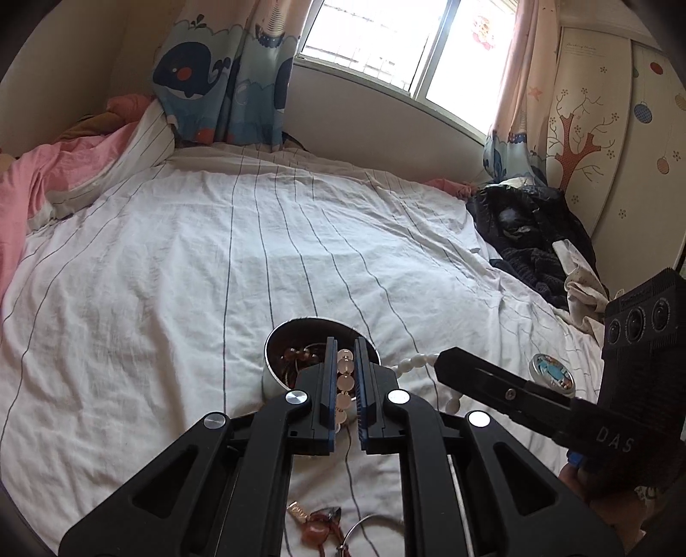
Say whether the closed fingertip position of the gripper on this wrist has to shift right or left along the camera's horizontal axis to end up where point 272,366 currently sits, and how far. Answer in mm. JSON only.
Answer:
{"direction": "left", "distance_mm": 56}

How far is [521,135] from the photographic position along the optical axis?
902 millimetres

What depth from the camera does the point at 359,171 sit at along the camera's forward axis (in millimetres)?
894

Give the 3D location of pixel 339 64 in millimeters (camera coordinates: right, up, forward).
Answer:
(-6, 1019, 944)

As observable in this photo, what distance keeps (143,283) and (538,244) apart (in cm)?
92.1

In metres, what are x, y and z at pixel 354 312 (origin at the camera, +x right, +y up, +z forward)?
(0.016, -0.042, 0.329)

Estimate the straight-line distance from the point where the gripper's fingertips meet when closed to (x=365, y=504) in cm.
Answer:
13.4

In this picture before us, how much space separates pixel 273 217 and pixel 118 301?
0.365 meters

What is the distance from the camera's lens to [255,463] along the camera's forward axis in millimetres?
52

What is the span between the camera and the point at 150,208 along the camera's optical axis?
40.4 cm

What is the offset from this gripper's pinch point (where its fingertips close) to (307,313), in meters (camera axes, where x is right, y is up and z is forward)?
(-0.040, -0.005, 0.181)

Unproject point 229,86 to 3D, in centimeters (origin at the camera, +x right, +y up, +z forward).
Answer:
(-37.7, 65.1, 65.6)

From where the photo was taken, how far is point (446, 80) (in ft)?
3.382

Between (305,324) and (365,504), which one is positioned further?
(305,324)

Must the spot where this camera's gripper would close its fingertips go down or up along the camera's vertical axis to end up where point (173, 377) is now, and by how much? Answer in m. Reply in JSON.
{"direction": "down", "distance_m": 0.042}

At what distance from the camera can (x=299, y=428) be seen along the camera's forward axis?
71 millimetres

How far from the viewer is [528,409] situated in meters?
0.082

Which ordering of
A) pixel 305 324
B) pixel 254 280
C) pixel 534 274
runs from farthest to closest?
pixel 534 274, pixel 254 280, pixel 305 324

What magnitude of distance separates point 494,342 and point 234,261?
39.8cm

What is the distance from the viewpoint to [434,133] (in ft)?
3.575

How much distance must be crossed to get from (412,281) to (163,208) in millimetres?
488

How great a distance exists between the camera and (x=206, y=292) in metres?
0.274

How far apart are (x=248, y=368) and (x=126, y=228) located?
0.316 metres

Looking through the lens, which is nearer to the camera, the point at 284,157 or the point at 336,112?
the point at 284,157

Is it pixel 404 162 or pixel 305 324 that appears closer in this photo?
pixel 305 324

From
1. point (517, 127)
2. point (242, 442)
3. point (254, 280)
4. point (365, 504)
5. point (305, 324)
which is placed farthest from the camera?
point (517, 127)

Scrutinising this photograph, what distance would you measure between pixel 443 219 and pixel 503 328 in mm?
549
